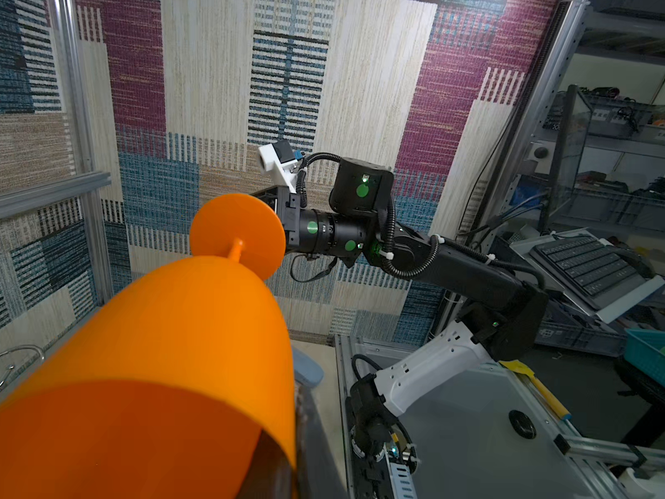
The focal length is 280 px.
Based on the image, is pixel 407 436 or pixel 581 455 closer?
pixel 407 436

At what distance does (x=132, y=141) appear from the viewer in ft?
2.044

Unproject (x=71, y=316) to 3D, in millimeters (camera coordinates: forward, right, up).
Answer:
(667, -708, -171)

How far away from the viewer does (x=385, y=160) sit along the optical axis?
684mm

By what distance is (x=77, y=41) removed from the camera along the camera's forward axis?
0.528m

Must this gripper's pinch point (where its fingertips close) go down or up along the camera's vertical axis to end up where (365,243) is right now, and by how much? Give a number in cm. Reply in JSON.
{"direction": "up", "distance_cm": 5.7}

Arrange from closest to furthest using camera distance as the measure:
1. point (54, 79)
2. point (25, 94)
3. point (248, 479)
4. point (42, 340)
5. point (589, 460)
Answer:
point (248, 479)
point (25, 94)
point (54, 79)
point (42, 340)
point (589, 460)

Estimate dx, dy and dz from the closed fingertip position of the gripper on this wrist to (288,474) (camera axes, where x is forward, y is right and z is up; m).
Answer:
(-0.034, 0.004, 0.002)

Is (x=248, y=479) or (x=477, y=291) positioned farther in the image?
(x=477, y=291)

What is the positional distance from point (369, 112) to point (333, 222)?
0.363 metres

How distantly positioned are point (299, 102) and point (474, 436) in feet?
2.715

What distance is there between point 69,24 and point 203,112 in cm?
31.1

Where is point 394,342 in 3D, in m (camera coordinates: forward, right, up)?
(0.923, 0.185, -0.271)

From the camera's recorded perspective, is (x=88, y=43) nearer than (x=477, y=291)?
No

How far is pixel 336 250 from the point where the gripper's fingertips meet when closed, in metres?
0.310

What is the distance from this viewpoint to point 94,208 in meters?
0.667

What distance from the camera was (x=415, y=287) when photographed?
2.766 feet

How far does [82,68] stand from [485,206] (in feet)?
3.258

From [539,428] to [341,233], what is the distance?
783 mm

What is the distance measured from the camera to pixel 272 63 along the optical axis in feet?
1.903

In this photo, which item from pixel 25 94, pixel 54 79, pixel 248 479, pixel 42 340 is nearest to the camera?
pixel 248 479

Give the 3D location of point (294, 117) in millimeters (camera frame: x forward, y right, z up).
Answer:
(627, -90, 285)

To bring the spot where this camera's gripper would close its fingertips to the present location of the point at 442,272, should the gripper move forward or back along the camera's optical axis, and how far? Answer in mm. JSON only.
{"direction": "forward", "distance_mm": 351}

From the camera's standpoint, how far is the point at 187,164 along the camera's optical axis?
0.656m

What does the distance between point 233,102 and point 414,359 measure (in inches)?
24.96

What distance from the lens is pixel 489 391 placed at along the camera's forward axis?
2.814 feet

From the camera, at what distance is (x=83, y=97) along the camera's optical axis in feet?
1.866
